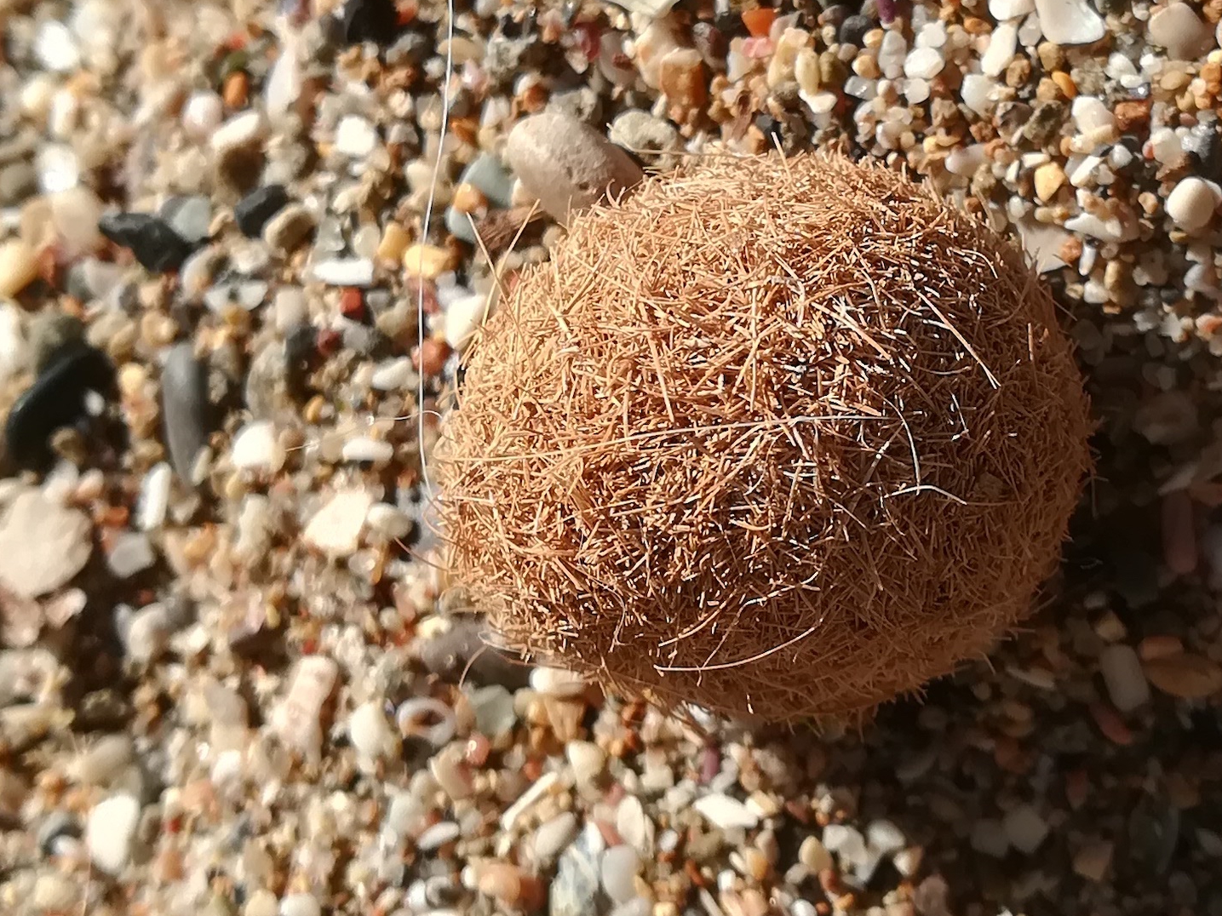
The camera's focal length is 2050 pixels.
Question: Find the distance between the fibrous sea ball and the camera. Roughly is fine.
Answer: about 11 cm

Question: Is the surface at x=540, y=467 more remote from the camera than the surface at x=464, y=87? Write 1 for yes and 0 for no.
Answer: 0

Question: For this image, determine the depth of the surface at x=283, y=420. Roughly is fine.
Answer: about 16 cm

